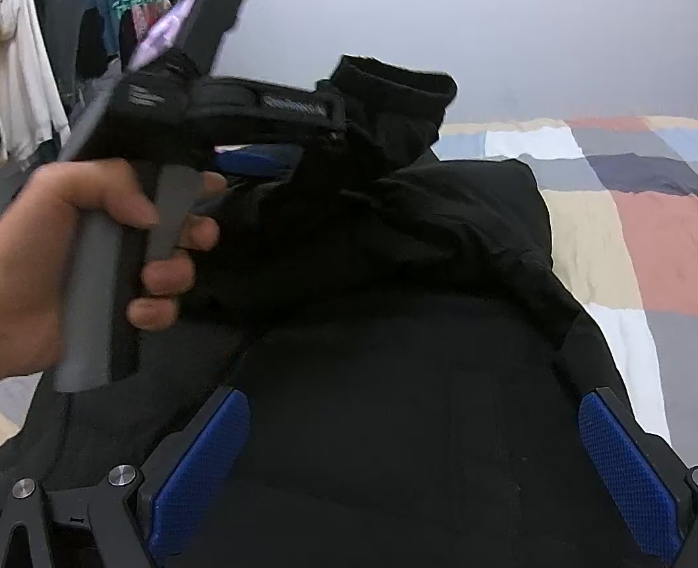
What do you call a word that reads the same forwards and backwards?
A palindrome

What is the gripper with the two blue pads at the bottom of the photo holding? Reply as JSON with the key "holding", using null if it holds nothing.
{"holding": null}

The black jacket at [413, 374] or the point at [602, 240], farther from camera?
The point at [602, 240].

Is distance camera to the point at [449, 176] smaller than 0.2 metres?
No.

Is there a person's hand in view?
Yes, a hand is visible on the left side.

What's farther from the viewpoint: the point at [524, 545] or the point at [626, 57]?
The point at [626, 57].

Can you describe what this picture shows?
A dark garment is laid out on a bed with a colourful checked cover, while a hand holds a grey and black gripper device over it and clothes hang in the background.

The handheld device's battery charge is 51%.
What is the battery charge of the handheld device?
The handheld device's battery charge is 51%.

